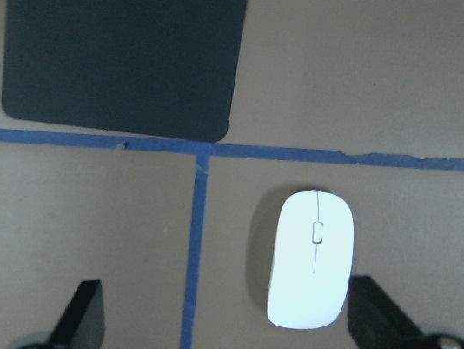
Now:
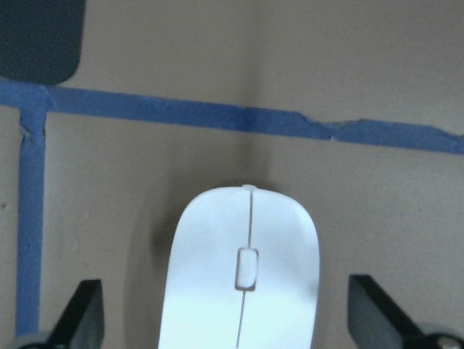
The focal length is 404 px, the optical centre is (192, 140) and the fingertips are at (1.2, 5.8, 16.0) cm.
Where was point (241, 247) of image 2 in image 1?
[314, 221]
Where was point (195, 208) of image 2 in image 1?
[289, 202]
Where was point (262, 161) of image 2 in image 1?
[321, 177]
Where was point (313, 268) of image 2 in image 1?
[350, 231]
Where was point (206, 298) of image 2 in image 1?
[297, 246]
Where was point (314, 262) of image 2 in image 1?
[351, 228]
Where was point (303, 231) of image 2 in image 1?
[345, 213]
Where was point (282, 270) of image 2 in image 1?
[335, 232]
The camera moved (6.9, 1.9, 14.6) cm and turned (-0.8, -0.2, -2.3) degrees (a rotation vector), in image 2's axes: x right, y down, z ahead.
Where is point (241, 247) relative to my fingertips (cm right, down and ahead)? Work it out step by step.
Match in image 1: (314, 221)
Lens distortion: small
Corrected for the turn = (314, 221) rotated by (0.8, 0.2, 2.3) degrees = (312, 220)
Shift in x = 312 − 241 = 71 px
Pixels from centre = 312 − 192 = 120 px
Depth = (focal length × move right − pixels from centre × move ahead) / shift = (404 × 6.9 − 120 × 14.6) / 71 = (2787.6 − 1752) / 71 = 1035.6 / 71 = 14.6 cm
Right of the camera = (x − centre x) × depth / focal length = (241 − 192) × 14.6 / 404 = 1.8 cm
Down from the camera = (y − centre y) × depth / focal length = (247 − 140) × 14.6 / 404 = 3.9 cm
Offset = (right, down, depth) − fingertips = (1.8, 3.9, 14.6) − (1.2, 5.8, 16.0) = (0.6, -1.9, -1.4) cm
Between the fingers? no
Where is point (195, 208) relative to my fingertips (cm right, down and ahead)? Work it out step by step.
Match in image 1: (289, 202)
Lens distortion: small
Corrected for the turn = (289, 202) rotated by (0.8, 0.2, 2.3) degrees = (288, 200)
Shift in x = 288 − 195 = 93 px
Pixels from centre = 288 − 192 = 96 px
Depth = (focal length × move right − pixels from centre × move ahead) / shift = (404 × 6.9 − 96 × 14.6) / 93 = (2787.6 − 1401.6) / 93 = 1386 / 93 = 14.9 cm
Right of the camera = (x − centre x) × depth / focal length = (195 − 192) × 14.9 / 404 = 0.1 cm
Down from the camera = (y − centre y) × depth / focal length = (208 − 140) × 14.9 / 404 = 2.5 cm
Offset = (right, down, depth) − fingertips = (0.1, 2.5, 14.9) − (1.2, 5.8, 16.0) = (-1.1, -3.3, -1.1) cm
Between the fingers? no
